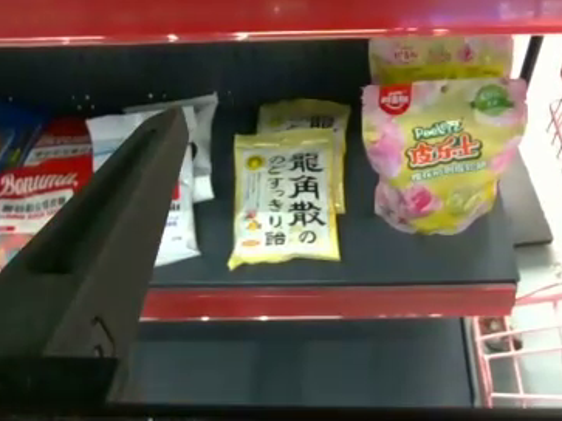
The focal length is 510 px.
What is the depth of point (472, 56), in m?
0.596
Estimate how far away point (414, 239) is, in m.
0.622
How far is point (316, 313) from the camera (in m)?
0.600
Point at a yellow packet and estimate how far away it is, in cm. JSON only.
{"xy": [285, 164], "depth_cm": 66.4}
